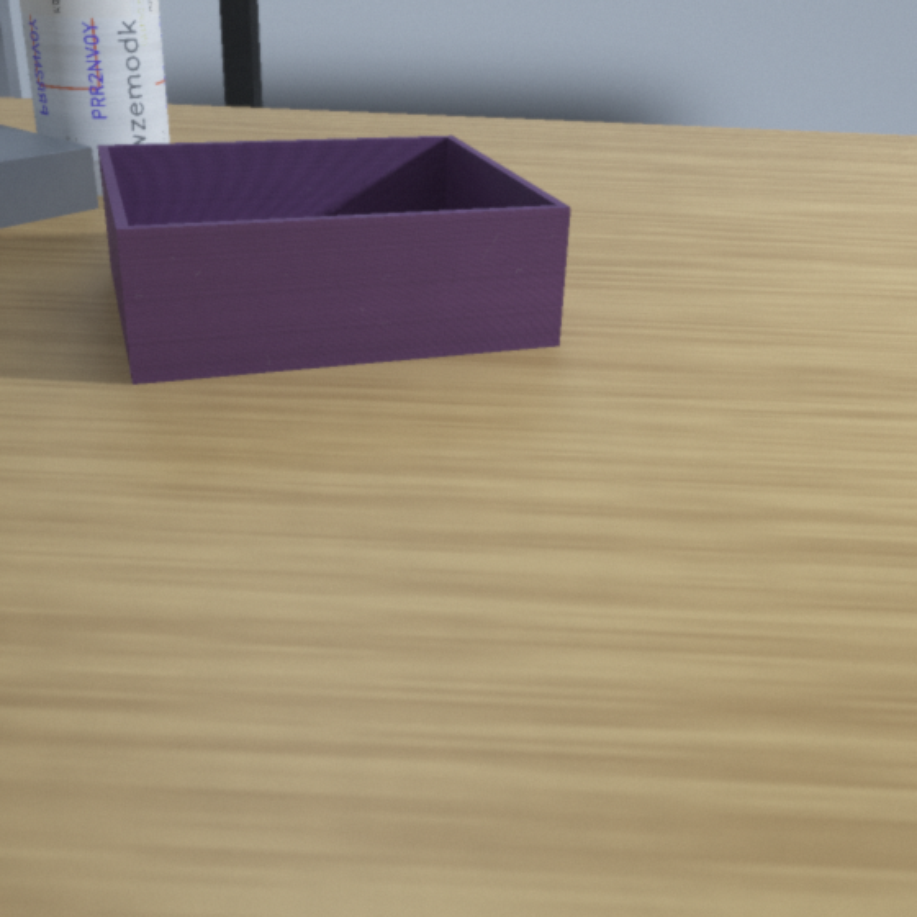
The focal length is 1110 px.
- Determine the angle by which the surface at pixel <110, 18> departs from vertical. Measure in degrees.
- 0°
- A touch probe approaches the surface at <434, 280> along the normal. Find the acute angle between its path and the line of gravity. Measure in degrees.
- 90°
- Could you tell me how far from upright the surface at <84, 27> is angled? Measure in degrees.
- 0°
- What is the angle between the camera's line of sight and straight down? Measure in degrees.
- 63°
